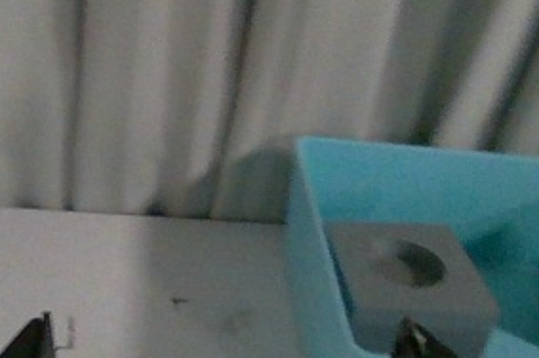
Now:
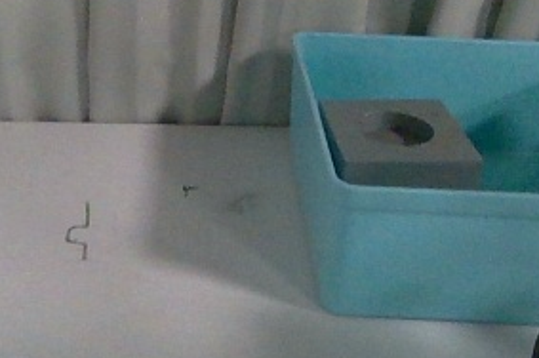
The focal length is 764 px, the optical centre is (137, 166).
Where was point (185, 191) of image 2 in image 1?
[175, 304]
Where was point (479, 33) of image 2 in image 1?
[484, 141]
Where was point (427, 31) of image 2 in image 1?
[432, 138]
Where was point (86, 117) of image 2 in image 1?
[69, 205]
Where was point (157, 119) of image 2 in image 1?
[145, 210]
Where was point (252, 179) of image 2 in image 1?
[245, 291]
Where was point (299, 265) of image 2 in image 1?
out of view
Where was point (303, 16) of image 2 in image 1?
[306, 118]
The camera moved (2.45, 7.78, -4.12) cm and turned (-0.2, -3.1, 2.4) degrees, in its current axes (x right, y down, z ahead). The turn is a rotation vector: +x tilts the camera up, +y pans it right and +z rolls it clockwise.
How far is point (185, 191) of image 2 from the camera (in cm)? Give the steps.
Match in image 1: (175, 304)
Lens distortion: small
With the camera's turn undone = (175, 304) rotated by (0.2, 3.1, -2.4) degrees = (222, 299)
Parallax in y = 299 − 191 = 108 px
Pixels from centre = 299 − 166 = 133 px
Depth = (focal length × move down − pixels from centre × move ahead) ÷ parallax = (764 × 7.78 − 133 × (-4.12)) ÷ 108 = (5943.92 − (-547.96)) ÷ 108 = 6491.88 ÷ 108 = 60.1 cm
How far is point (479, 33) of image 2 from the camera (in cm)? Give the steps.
Match in image 1: (484, 141)
Lens distortion: small
With the camera's turn undone = (484, 141) rotated by (0.2, 3.1, -2.4) degrees = (534, 122)
Parallax in y = 122 − 33 = 89 px
Pixels from centre = 122 − 166 = -44 px
Depth = (focal length × move down − pixels from centre × move ahead) ÷ parallax = (764 × 7.78 − (-44) × (-4.12)) ÷ 89 = (5943.92 − 181.28) ÷ 89 = 5762.64 ÷ 89 = 64.7 cm
